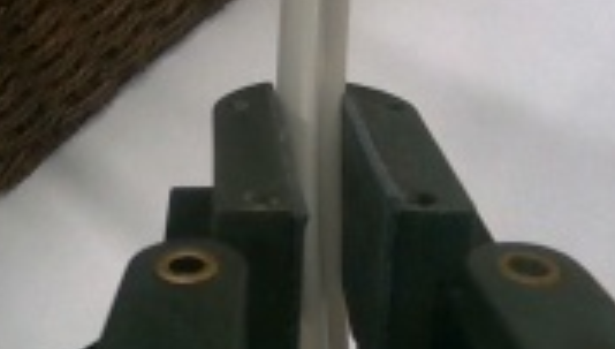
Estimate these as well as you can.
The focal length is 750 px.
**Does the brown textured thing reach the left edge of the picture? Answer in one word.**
Yes

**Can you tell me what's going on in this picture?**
Two dark gripper fingers are positioned on either side of a long, pale strip that runs up and out of the top of the view. Behind them is a plain white surface, and something brown with a rough, woven-looking texture fills the upper left corner.

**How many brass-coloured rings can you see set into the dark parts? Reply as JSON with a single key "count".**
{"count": 2}

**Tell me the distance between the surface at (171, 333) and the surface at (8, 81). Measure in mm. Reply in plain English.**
About 271mm apart.

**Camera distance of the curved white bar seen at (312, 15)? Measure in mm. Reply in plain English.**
The curved white bar seen at (312, 15) sits about 82mm away.

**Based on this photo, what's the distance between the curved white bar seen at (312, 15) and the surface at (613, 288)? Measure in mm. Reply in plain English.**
That's roughly 179mm.

